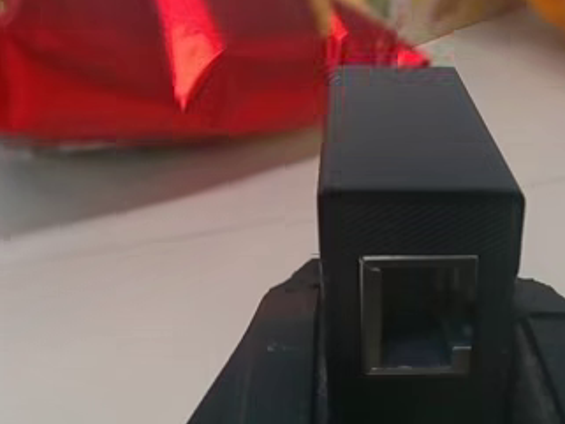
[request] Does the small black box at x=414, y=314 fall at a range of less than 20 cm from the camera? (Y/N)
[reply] Y.
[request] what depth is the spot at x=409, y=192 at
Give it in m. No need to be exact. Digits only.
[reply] 0.07
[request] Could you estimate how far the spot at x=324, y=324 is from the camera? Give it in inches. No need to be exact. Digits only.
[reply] 3
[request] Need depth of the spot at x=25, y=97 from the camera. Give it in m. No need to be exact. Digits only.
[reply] 0.20
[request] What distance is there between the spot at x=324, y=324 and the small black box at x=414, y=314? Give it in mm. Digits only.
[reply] 9
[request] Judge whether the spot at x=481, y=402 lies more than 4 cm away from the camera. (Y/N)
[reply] Y.
